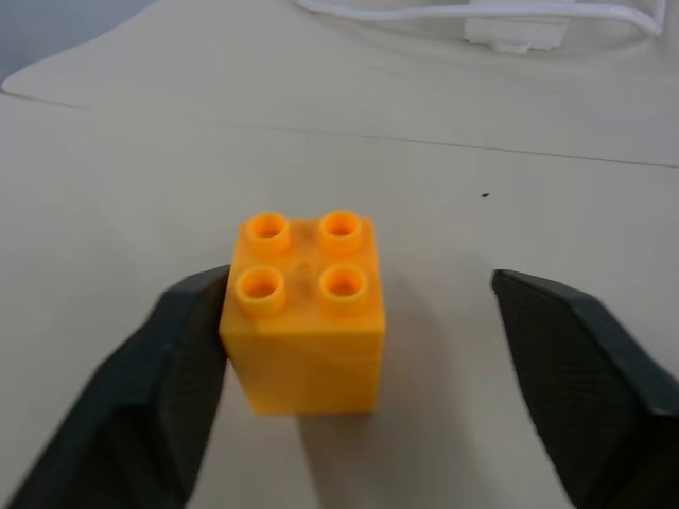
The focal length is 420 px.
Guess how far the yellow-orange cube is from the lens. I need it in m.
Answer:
About 0.079m.
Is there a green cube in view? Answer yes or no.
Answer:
No.
